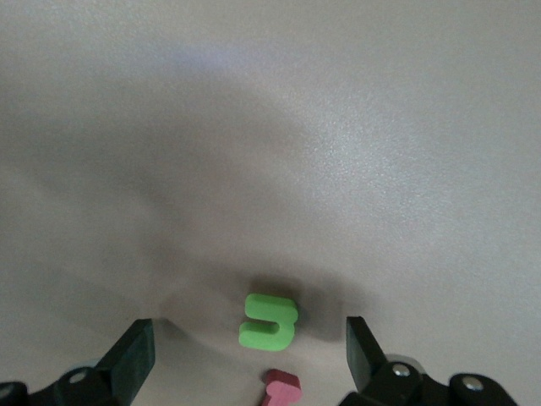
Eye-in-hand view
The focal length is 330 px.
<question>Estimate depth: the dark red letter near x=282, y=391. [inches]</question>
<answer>6.0 inches</answer>
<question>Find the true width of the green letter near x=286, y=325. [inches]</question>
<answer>0.8 inches</answer>
